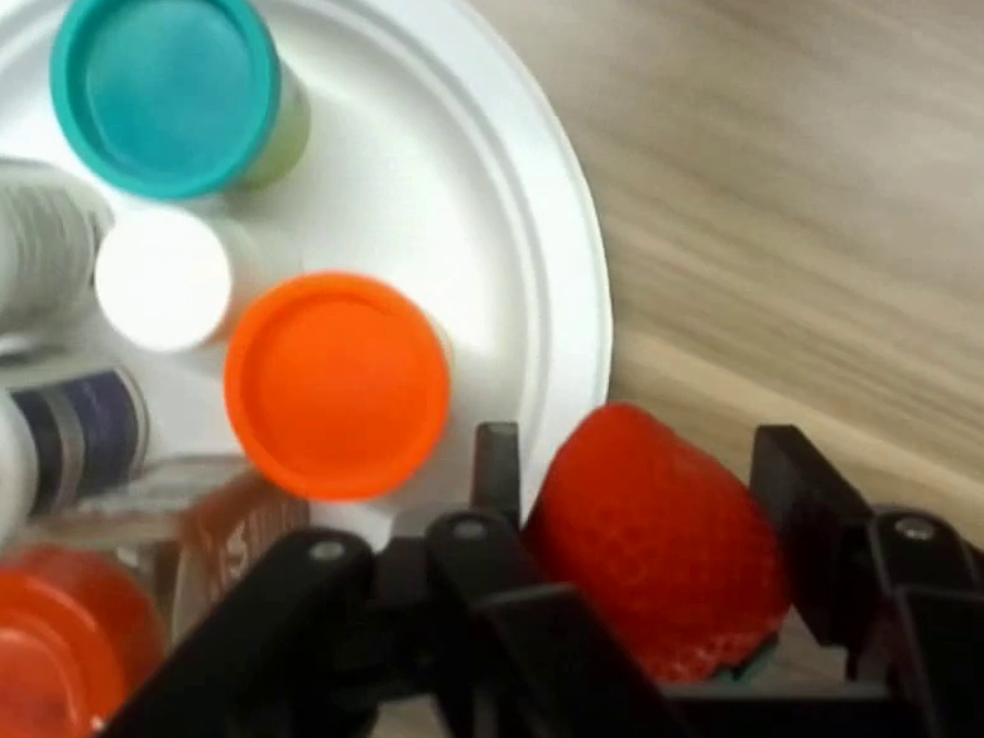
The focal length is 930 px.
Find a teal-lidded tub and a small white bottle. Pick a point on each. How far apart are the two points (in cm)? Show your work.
Teal-lidded tub: at (163, 77), depth ≈ 20.5 cm
Small white bottle: at (163, 278), depth ≈ 20.5 cm
Gap across the image ≈ 4.4 cm
Depth gap = 20.5 − 20.5 = 0.0 cm
Straight-line distance = √(gap across the image² + depth gap²) = √(4.4² + 0.0²) = 4.4 cm
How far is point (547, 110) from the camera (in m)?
0.229
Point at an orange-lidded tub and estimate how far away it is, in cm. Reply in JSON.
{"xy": [337, 386], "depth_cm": 20.7}
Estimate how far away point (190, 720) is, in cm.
8.9
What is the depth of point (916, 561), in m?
0.117
